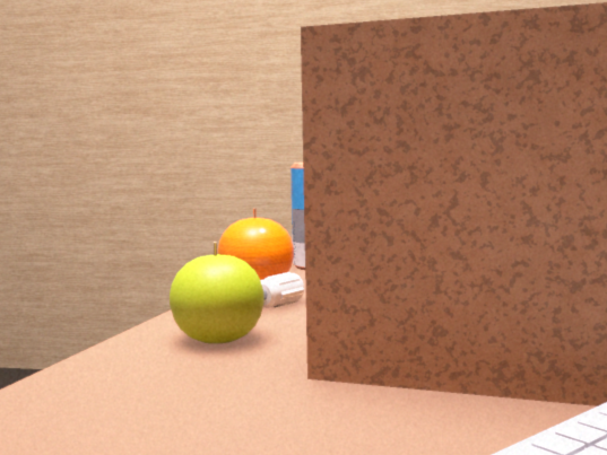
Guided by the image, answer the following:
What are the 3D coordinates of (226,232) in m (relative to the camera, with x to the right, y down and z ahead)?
(-0.077, 0.005, 0.743)

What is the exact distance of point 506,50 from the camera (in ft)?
1.36

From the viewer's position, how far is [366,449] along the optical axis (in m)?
0.37

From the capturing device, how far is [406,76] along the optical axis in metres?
0.43

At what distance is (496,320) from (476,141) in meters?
0.10

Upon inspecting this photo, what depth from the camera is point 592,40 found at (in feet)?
1.32

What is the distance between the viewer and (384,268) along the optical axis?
0.45 metres

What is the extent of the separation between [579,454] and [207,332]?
0.923ft

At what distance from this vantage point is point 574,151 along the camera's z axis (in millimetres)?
412

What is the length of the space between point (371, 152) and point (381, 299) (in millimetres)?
89

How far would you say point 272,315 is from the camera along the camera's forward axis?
2.112 feet

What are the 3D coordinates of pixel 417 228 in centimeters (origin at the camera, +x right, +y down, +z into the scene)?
(6.7, 0.1, 44.3)

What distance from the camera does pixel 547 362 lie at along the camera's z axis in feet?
1.41

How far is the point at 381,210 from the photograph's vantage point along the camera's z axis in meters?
0.45

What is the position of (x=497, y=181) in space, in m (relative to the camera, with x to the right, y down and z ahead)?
(0.109, -0.026, 0.426)
